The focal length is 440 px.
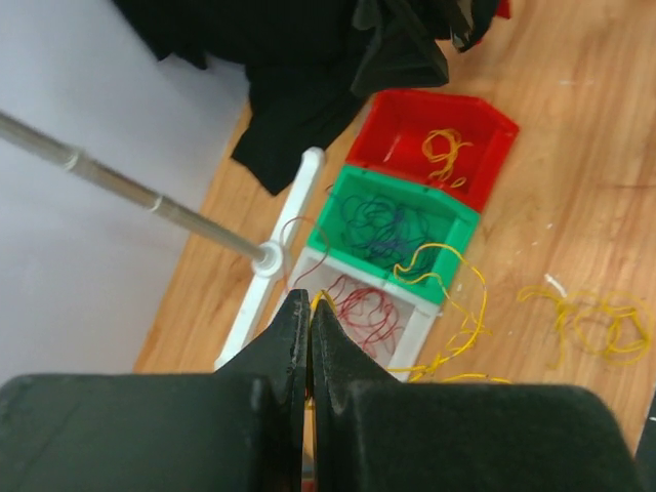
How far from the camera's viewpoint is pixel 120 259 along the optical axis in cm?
70.5

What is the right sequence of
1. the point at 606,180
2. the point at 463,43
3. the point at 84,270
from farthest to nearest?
the point at 84,270, the point at 606,180, the point at 463,43

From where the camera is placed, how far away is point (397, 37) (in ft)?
0.978

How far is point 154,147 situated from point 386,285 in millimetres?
442

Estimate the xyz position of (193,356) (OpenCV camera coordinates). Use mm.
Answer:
(-223, 182, 719)

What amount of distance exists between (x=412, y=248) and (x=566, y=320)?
0.195 meters

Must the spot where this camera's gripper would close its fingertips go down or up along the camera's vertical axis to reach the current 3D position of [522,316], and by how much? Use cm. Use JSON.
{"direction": "down", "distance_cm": 6.1}

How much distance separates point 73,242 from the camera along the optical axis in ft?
2.080

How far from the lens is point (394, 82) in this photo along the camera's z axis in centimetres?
34.3

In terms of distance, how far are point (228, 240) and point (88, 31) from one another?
335mm

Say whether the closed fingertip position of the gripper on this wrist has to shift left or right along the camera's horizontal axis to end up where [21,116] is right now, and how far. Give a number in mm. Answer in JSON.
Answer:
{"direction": "left", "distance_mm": 379}

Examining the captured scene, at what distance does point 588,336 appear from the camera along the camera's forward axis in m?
0.477

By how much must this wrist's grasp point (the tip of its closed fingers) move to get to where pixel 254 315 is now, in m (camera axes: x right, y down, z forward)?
(-0.105, 0.084, 0.513)

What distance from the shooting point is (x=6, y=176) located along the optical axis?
0.542m

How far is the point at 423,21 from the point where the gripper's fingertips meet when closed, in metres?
0.230

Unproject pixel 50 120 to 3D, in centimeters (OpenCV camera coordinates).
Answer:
(-36.5, -16.5, 56.5)

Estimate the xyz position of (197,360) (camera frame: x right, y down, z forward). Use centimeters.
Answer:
(-21.5, 18.7, 71.4)

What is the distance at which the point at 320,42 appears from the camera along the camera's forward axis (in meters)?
0.613

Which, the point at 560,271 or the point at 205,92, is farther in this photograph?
the point at 205,92

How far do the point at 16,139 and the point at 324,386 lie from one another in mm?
379

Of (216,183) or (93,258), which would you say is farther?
(216,183)

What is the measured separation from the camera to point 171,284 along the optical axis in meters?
0.790

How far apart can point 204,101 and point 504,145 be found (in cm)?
49.2

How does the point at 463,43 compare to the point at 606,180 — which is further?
the point at 606,180

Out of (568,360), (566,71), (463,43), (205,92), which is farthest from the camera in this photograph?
(205,92)

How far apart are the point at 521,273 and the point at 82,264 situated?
2.012 feet

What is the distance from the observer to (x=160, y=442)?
31mm
